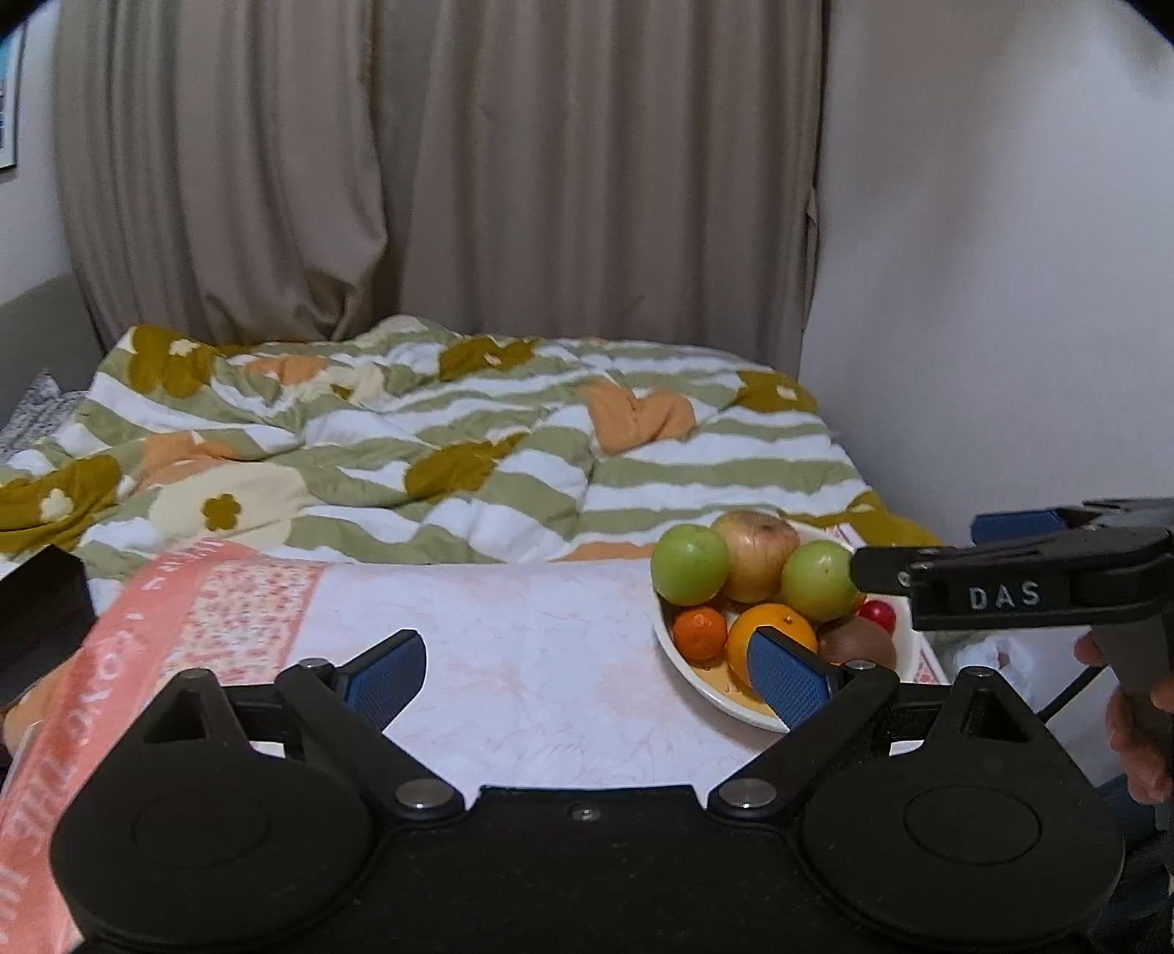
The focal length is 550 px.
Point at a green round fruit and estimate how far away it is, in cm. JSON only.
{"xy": [690, 558], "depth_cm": 34.4}
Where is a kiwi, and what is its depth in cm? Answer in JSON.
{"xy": [853, 637], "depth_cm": 32.4}
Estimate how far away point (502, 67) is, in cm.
99.1
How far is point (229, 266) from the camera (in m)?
1.098
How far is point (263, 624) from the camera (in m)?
0.357
